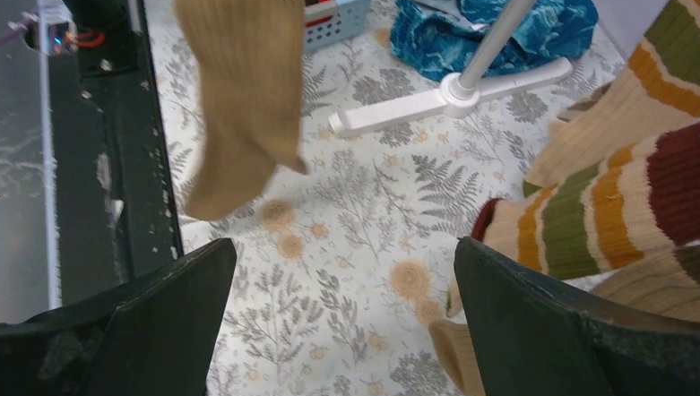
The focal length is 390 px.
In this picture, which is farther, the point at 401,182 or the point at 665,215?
the point at 401,182

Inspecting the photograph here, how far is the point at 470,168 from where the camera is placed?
0.511 m

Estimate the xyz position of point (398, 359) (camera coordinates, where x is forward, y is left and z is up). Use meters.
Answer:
(0.409, -0.051, -0.171)

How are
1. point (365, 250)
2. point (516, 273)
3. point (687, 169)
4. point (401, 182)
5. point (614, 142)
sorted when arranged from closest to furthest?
point (516, 273) → point (687, 169) → point (614, 142) → point (365, 250) → point (401, 182)

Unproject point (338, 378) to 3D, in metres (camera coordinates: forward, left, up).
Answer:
(0.396, 0.012, -0.185)

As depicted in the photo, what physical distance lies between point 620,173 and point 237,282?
366mm

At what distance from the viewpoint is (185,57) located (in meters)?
0.536

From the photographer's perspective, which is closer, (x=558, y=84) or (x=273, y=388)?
(x=273, y=388)

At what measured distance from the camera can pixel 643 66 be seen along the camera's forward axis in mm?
305

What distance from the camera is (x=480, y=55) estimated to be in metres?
0.457

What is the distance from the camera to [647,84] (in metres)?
0.304

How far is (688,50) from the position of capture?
0.271 metres

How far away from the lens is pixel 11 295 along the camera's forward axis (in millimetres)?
392

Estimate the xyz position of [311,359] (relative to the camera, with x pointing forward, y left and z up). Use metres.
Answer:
(0.400, 0.040, -0.168)

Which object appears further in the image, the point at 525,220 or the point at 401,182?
the point at 401,182

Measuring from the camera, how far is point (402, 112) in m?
0.513

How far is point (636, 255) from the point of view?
15.9cm

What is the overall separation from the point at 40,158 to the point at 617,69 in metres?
0.821

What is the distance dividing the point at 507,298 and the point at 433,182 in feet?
1.326

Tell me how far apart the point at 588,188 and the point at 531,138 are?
390 mm

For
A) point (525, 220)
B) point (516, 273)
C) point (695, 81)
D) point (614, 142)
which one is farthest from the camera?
point (614, 142)

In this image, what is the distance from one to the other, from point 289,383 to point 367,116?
0.325 meters

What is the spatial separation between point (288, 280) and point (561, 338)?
1.232 ft
